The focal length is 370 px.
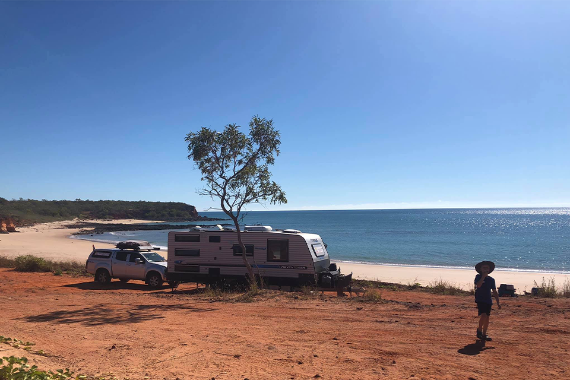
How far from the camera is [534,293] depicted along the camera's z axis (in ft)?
51.1

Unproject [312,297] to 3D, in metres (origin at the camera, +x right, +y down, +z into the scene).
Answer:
(0.93, 3.61, 12.55)

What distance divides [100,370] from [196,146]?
10035 mm

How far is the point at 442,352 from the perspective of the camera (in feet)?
20.8

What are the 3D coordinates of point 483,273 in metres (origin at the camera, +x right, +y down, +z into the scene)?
(3.94, 1.66, 7.41)

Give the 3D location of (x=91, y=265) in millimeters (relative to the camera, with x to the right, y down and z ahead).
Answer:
(-9165, 3551, 17609)

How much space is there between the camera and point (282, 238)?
1481cm

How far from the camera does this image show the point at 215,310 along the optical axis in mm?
10531

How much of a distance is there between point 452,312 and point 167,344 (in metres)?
7.50

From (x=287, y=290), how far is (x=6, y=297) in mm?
9528

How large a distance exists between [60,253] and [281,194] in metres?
30.1

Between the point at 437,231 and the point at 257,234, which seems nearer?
the point at 257,234

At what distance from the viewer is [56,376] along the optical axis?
178 inches

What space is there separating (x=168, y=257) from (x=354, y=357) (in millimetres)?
11903

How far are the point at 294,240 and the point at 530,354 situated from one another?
916 centimetres

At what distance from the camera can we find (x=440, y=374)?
532 centimetres

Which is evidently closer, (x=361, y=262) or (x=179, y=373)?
(x=179, y=373)

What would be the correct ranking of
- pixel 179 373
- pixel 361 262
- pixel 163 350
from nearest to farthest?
pixel 179 373, pixel 163 350, pixel 361 262

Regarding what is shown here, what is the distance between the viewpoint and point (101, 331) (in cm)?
775

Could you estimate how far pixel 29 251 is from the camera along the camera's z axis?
3466 centimetres

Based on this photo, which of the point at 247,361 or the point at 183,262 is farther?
the point at 183,262

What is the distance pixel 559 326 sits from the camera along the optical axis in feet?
26.6

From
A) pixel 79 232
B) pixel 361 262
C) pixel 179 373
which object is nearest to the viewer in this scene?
pixel 179 373
